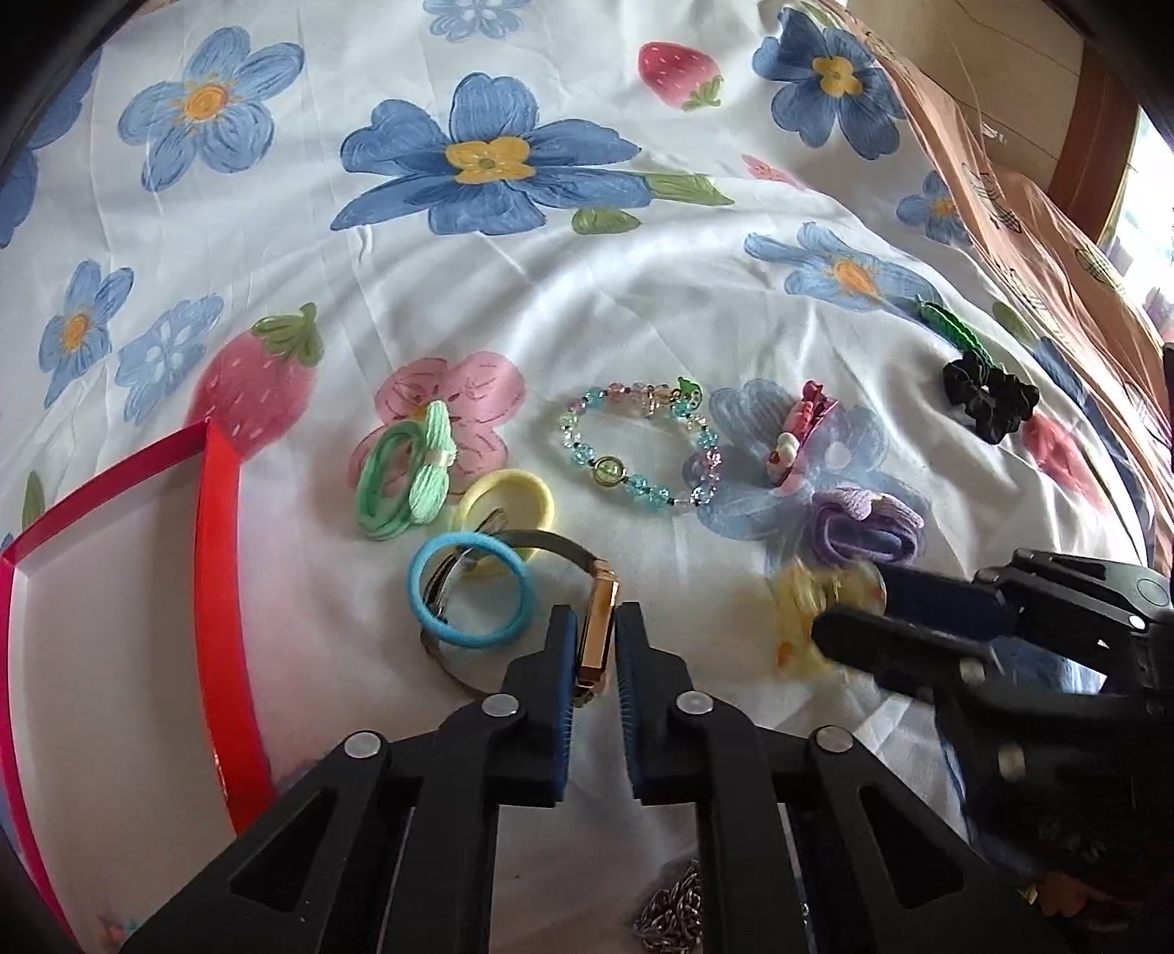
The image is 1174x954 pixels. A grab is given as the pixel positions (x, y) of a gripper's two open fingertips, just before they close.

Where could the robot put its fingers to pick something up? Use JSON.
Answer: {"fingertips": [[341, 459], [497, 488]]}

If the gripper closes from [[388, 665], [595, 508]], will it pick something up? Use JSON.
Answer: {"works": true}

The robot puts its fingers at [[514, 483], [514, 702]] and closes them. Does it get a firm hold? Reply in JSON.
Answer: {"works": false, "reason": "slips"}

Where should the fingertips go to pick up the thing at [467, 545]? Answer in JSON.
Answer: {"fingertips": [[395, 638], [588, 520]]}

